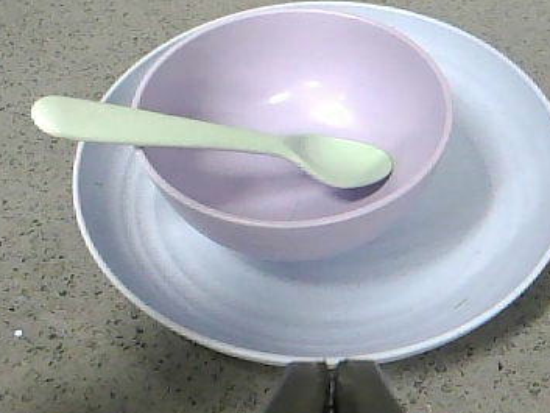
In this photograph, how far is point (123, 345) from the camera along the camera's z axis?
1.079 feet

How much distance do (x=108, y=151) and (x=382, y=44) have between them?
140mm

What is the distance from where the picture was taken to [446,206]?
1.184ft

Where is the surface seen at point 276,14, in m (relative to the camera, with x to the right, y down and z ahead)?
(0.001, -0.093, 0.377)

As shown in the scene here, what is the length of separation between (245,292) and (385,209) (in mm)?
78

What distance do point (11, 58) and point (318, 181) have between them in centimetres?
20.3

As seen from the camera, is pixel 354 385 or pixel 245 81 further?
pixel 245 81

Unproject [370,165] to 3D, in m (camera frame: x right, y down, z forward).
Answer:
(0.045, -0.019, 0.364)

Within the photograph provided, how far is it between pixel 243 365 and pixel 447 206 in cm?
12.2

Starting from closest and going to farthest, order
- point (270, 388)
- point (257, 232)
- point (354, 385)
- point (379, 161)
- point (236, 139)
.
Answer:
1. point (354, 385)
2. point (257, 232)
3. point (270, 388)
4. point (236, 139)
5. point (379, 161)

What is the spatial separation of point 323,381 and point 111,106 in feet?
0.748

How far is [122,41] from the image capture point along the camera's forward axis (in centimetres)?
46.7

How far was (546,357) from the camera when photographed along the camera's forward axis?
0.311 m

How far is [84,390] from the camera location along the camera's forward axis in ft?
1.036

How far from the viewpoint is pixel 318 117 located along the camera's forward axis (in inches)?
15.93

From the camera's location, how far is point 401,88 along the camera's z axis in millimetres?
365

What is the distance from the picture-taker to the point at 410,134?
35.8 cm

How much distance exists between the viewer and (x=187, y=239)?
0.356 metres

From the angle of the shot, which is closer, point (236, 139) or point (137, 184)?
point (236, 139)

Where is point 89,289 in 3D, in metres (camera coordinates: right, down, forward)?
(-0.082, 0.037, 0.349)

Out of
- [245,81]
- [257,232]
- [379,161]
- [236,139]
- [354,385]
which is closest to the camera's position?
[354,385]

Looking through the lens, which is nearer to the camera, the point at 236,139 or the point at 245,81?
the point at 236,139

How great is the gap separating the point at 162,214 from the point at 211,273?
0.041 metres
